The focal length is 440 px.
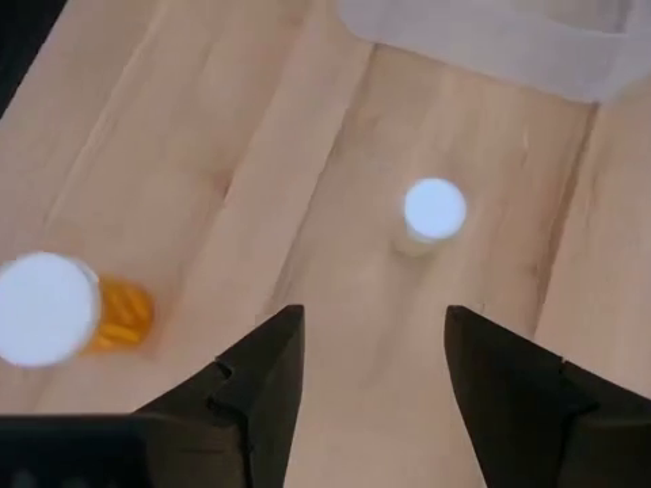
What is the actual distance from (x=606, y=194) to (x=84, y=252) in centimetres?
29.7

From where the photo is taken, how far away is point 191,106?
0.883 feet

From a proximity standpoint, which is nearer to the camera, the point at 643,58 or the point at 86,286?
the point at 86,286

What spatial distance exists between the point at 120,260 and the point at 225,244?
61 millimetres

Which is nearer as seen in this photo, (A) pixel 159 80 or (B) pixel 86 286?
(B) pixel 86 286

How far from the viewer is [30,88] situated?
279mm

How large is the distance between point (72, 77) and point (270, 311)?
19.4 cm

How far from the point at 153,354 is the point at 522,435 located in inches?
8.31

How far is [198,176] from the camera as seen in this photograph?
0.259 metres

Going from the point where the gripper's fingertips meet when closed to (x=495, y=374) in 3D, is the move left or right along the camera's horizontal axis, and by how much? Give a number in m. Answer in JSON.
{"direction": "right", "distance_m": 0.017}

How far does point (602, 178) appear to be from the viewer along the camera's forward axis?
0.800ft

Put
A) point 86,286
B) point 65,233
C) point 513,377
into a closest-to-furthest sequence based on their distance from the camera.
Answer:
point 513,377, point 86,286, point 65,233

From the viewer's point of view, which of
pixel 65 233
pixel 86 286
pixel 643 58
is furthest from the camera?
pixel 65 233

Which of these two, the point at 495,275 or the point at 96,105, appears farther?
the point at 96,105

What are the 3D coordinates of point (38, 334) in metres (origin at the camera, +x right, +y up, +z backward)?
(-0.114, -0.036, -0.177)

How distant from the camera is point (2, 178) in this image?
0.874 feet

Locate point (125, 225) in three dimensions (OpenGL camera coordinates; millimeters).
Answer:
(-114, 10, -255)

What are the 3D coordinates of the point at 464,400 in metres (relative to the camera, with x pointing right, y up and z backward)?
(0.030, -0.034, -0.093)

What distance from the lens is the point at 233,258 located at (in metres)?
0.247

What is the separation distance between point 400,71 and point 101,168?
18.8 cm

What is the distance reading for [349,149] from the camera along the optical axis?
0.842 ft

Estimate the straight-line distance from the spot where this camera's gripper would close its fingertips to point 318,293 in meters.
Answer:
0.133

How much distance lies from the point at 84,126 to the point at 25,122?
38 millimetres

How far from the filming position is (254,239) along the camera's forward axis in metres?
0.249

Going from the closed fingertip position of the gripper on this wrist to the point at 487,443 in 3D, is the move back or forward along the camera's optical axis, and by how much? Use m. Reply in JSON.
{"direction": "back", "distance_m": 0.026}

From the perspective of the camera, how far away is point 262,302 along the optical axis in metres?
0.241

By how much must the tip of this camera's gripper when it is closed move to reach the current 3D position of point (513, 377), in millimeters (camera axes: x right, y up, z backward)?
(17, -3, 36)
